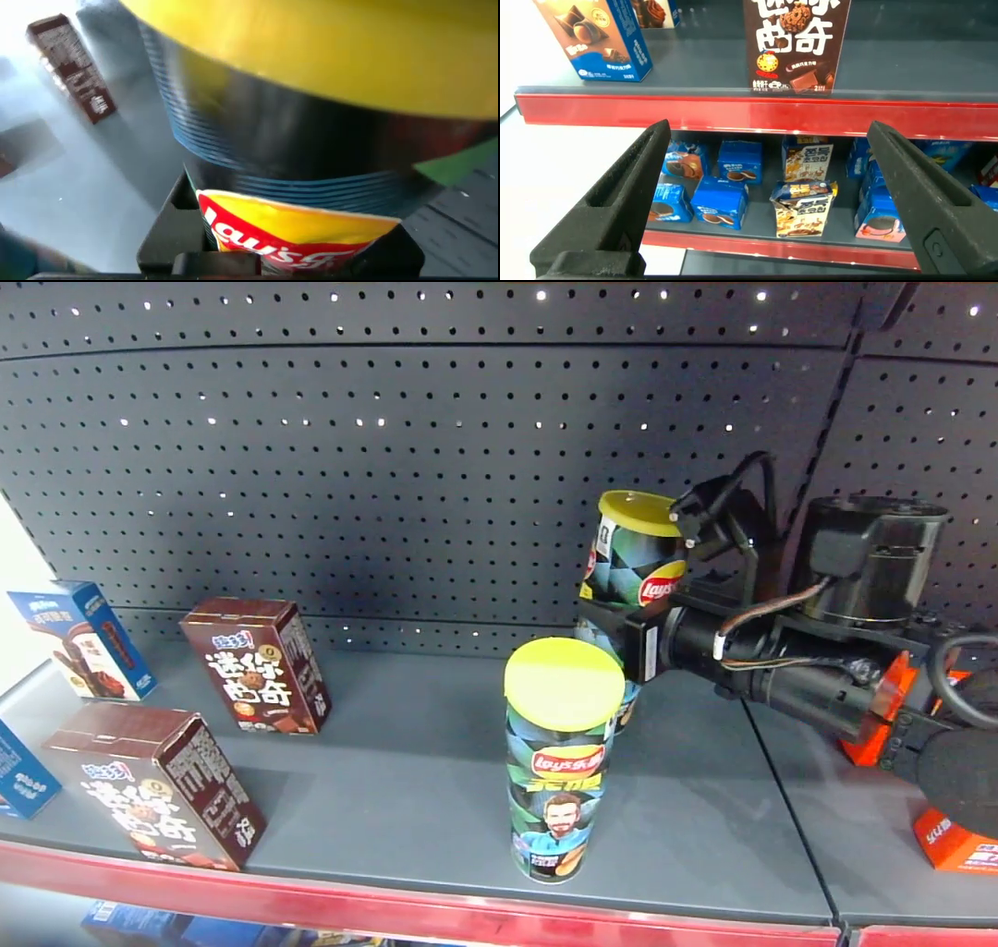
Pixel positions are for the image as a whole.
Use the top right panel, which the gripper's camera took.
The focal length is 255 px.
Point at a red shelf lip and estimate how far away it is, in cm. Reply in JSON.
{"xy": [749, 109], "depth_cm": 28.4}
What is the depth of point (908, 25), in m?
0.374
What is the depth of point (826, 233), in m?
0.564
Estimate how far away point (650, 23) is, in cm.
40.7
